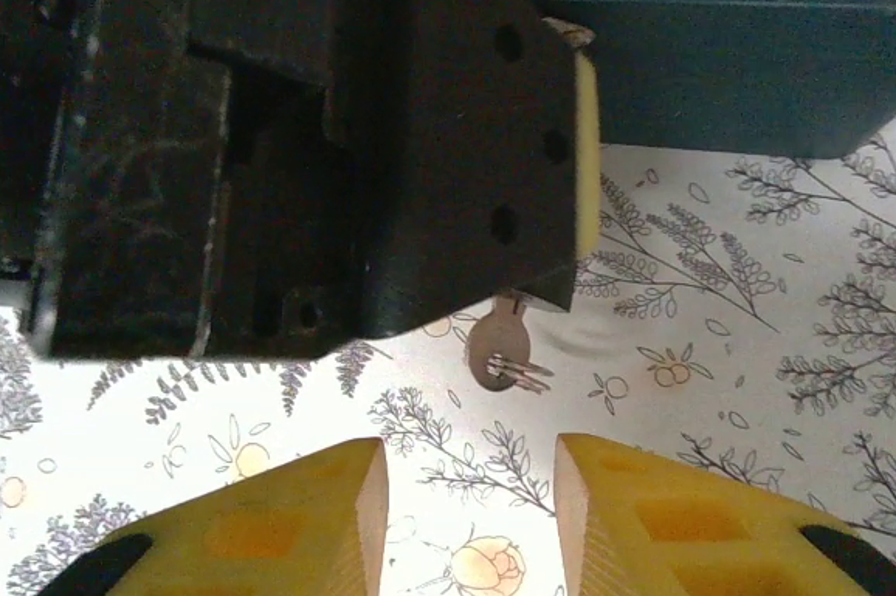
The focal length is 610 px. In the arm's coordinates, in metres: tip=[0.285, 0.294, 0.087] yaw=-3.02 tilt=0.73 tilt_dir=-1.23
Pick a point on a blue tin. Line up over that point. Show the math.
Blue tin: at (707, 51)
Going straight down, the gripper lands at: (521, 439)
Offset right in the picture ~ 0.046 m
Offset up in the picture ~ 0.074 m
Picture right, in the arm's axes = (cos(yaw), sin(yaw)) = (cos(-3.02), sin(-3.02)) = (-0.993, -0.121)
Picture up, in the arm's axes = (-sin(yaw), cos(yaw)) = (0.121, -0.993)
Move = offset right * picture right + offset up * picture up = 0.046 * (-0.993, -0.121) + 0.074 * (0.121, -0.993) = (-0.037, -0.079) m
Goal = tip + move = (0.285, 0.294) + (-0.037, -0.079) = (0.248, 0.215) m
Length of the move = sqrt((-0.037)**2 + (-0.079)**2) = 0.087 m
Lined up before moving (within 0.02 m)? 0.087 >= 0.02, so no
